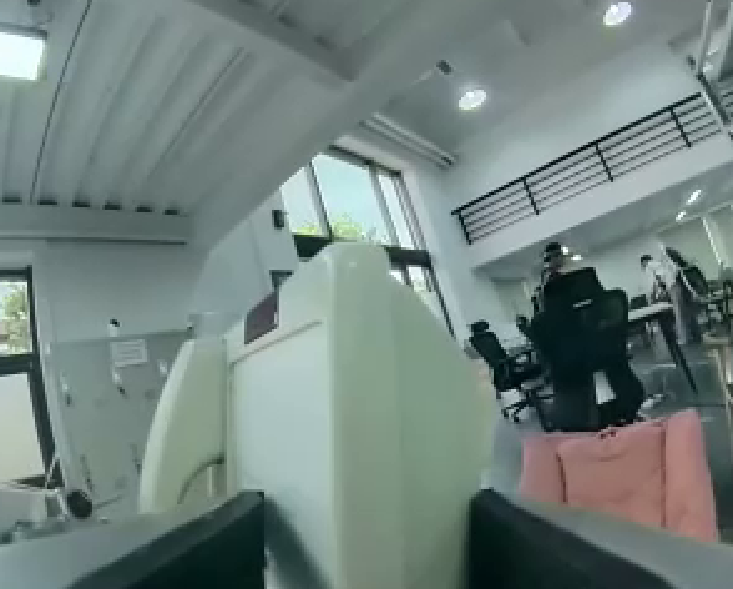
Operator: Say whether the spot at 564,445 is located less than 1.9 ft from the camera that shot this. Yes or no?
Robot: No.
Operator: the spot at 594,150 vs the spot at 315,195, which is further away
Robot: The spot at 594,150.
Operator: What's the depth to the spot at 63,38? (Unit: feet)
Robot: 3.7 ft.
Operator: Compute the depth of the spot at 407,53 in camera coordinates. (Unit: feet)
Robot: 5.3 ft.
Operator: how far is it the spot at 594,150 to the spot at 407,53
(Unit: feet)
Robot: 18.9 ft.
